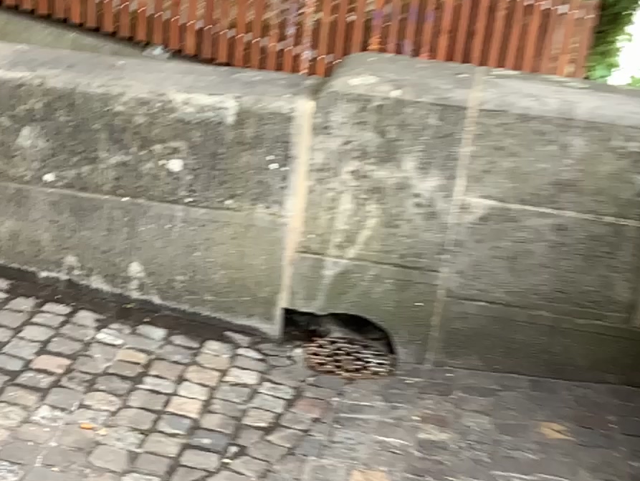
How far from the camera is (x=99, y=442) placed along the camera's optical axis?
274cm

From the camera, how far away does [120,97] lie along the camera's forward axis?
338 centimetres

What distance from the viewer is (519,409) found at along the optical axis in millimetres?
3226

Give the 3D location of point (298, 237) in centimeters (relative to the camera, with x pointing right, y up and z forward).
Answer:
(-7, 1, 344)

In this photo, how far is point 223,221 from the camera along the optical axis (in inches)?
136

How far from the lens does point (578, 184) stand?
3281 mm

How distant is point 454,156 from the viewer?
3.31m

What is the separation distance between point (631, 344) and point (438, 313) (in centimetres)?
56

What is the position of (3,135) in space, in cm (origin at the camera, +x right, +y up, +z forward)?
(-97, 32, 344)

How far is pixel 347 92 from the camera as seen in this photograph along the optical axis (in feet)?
10.9

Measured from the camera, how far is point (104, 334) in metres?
3.30

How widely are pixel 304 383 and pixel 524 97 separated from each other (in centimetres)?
100

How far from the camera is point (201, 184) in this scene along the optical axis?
3426mm

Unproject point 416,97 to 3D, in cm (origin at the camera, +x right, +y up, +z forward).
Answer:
(27, 40, 329)
